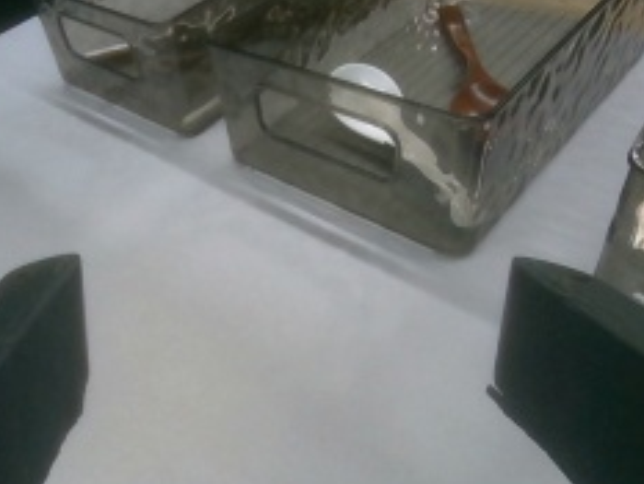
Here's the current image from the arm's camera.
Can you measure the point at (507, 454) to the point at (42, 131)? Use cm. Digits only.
34.7
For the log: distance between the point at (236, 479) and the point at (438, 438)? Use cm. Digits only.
7.5
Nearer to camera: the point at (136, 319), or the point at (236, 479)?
point at (236, 479)
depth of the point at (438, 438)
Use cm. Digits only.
22.5
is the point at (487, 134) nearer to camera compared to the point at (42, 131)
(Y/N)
Y
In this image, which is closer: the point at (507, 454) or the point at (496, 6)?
point at (507, 454)
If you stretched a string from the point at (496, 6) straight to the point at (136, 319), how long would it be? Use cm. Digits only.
35.1
